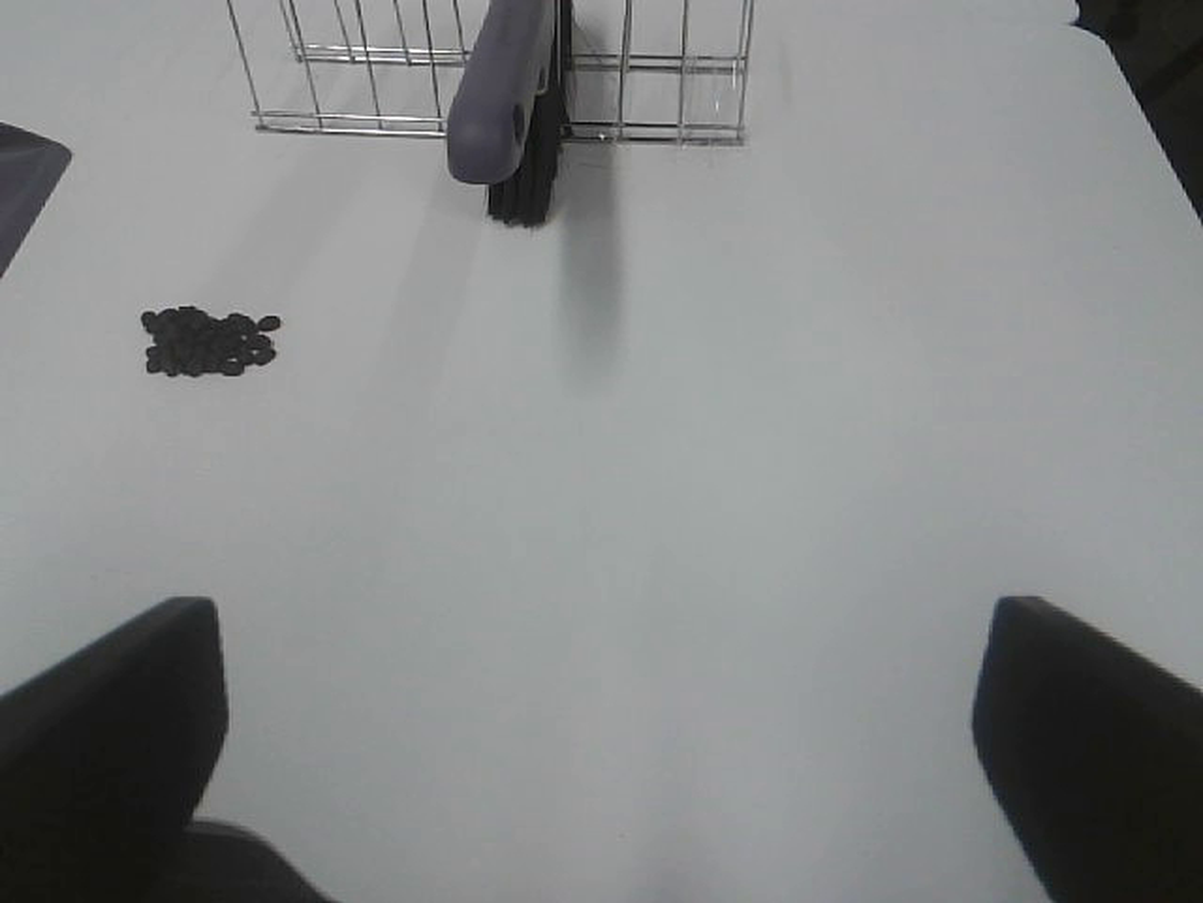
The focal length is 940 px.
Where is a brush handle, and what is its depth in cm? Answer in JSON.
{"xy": [508, 74], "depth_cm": 36.7}
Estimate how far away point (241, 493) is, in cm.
41.3
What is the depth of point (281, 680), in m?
0.360
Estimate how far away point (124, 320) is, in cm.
47.8
